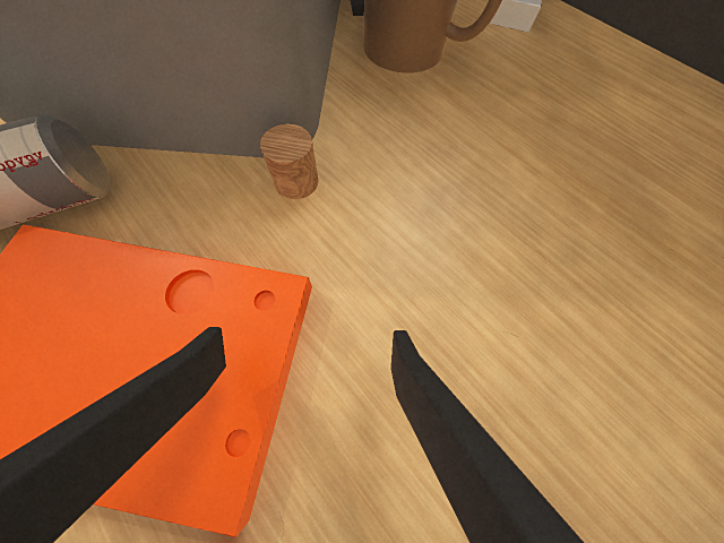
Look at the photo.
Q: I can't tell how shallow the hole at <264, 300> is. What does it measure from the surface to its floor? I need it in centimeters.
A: 0.3
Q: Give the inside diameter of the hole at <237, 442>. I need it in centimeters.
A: 1.2
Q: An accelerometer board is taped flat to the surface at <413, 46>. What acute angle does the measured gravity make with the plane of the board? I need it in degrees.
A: 0
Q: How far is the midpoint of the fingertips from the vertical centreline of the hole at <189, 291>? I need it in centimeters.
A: 8.3
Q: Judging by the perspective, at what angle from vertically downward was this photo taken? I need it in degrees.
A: 23
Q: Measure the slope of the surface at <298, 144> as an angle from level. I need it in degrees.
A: 0
